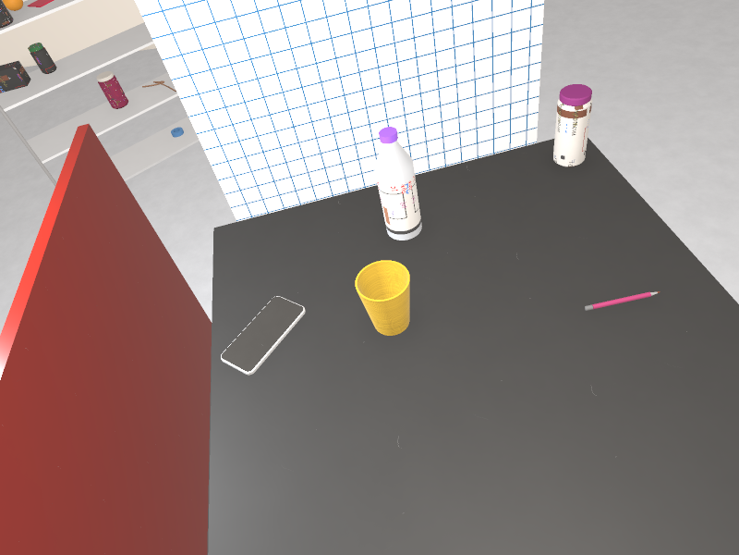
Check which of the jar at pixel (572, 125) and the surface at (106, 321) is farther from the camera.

the jar at pixel (572, 125)

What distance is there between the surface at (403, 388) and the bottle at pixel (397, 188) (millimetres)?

340 millimeters

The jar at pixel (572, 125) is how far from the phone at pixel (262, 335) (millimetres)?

676 millimeters

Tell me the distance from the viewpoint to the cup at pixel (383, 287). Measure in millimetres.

883 millimeters

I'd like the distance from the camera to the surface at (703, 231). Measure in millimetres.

1713 millimeters

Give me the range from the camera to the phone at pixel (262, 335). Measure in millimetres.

913 millimeters

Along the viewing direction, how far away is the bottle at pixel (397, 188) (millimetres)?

934 millimeters

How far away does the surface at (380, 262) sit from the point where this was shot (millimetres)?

851 millimeters

